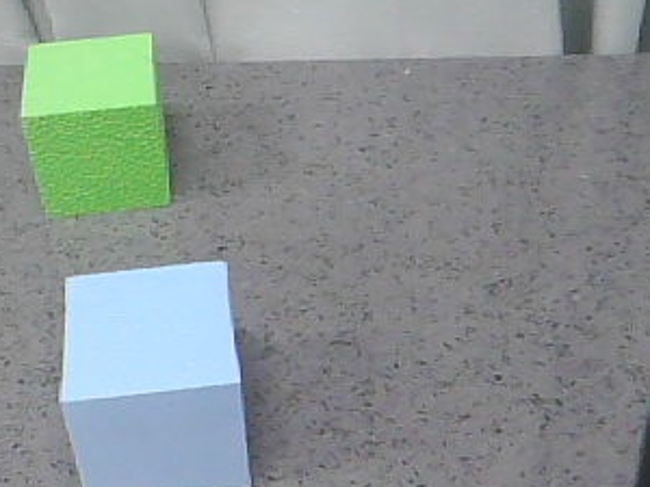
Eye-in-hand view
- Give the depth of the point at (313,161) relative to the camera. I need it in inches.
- Depth: 21.0 inches.
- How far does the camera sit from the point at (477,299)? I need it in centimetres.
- I'd estimate 46.0 centimetres.
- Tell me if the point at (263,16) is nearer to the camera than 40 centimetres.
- No.
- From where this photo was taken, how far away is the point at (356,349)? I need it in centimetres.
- 44.0 centimetres, roughly.
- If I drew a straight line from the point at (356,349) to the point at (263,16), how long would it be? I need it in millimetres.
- Looks like 238 millimetres.
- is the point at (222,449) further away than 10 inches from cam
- Yes.
